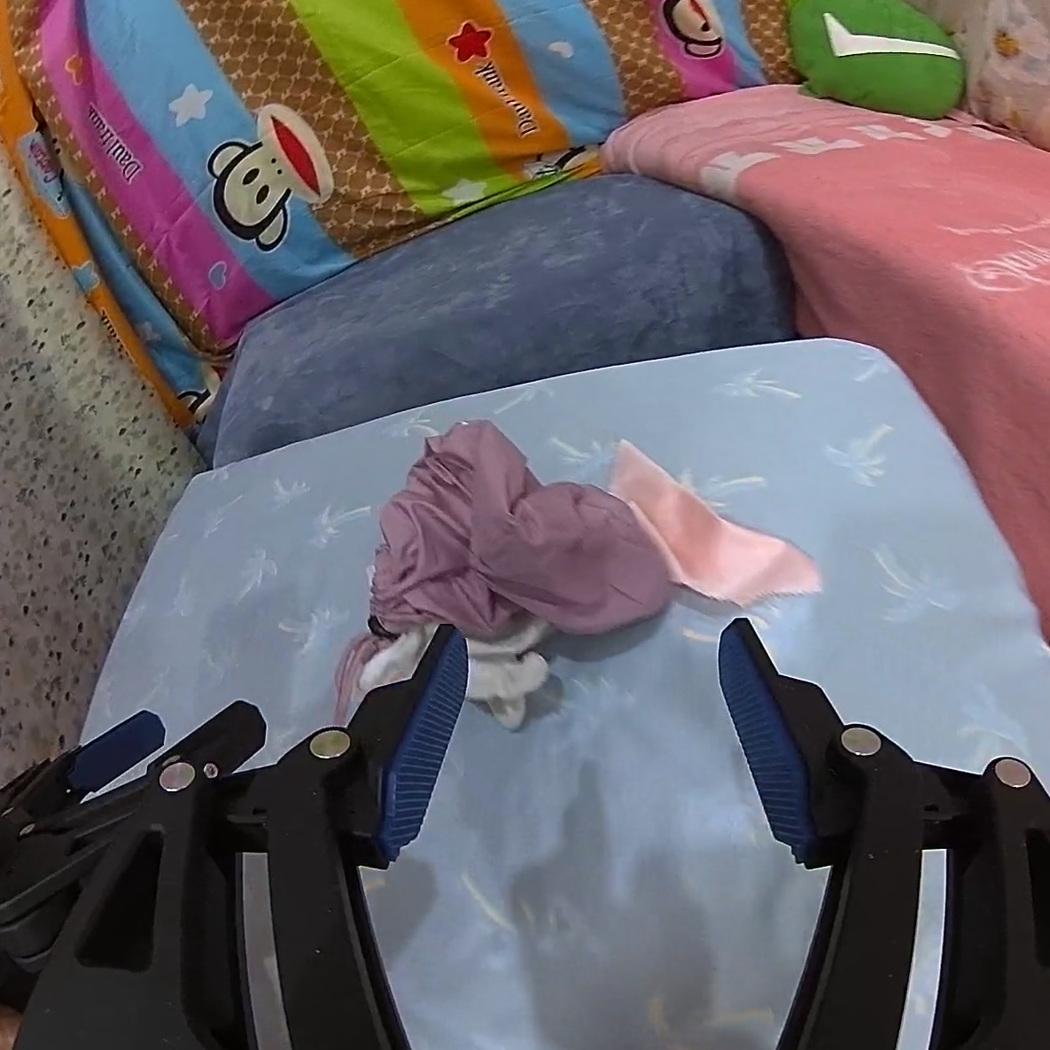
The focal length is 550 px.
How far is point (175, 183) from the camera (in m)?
0.51
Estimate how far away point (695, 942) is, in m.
0.15
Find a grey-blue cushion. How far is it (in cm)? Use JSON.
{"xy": [606, 269], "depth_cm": 57.3}
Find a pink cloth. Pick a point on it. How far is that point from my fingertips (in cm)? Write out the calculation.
Where the fingertips would meet: pixel (597, 655), depth ≈ 12.9 cm
Pink cloth: pixel (729, 562), depth ≈ 24.5 cm
Ahead = object depth - fingertip depth = 24.5 - 12.9 = 11.6 cm
Right of the fingertips ≈ 6.1 cm
Down from the fingertips ≈ -1.0 cm
Straight-line distance = √(ahead² + right² + down²) = √(11.6² + 6.1² + (-1.0)²) = 13.1 cm
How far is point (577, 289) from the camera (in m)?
0.57
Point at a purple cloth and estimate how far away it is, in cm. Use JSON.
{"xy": [483, 545], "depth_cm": 20.1}
